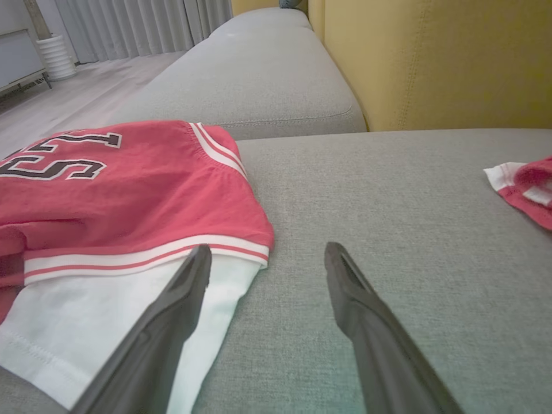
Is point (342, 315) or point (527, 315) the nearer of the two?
point (342, 315)

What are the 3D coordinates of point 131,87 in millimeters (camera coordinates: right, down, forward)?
(-1160, -961, 2280)

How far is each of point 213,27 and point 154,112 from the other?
10.922ft

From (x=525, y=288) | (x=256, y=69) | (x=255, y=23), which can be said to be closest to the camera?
(x=525, y=288)

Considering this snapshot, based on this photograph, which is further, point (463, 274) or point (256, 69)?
point (256, 69)

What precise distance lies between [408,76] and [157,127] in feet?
1.30

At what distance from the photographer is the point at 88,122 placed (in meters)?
1.68

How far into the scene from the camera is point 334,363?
0.459ft

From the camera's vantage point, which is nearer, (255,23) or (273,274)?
(273,274)

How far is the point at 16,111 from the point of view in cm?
210.4

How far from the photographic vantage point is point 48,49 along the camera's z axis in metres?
2.66

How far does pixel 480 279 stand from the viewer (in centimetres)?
17.3

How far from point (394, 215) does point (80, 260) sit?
23.0cm

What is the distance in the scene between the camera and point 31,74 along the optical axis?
2.37 metres

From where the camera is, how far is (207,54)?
0.96 metres

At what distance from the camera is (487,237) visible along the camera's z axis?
20.0 centimetres

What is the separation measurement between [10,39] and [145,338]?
3283 mm

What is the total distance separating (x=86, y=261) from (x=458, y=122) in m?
0.54

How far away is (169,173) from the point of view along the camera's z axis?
8.83 inches

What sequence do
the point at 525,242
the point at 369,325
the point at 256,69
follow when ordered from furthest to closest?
1. the point at 256,69
2. the point at 525,242
3. the point at 369,325

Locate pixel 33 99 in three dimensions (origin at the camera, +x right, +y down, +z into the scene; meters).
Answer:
(-2.082, -0.930, 2.349)

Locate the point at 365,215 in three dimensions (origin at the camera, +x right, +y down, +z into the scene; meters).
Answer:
(0.070, 0.007, 0.225)

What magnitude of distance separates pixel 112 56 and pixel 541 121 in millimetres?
4204
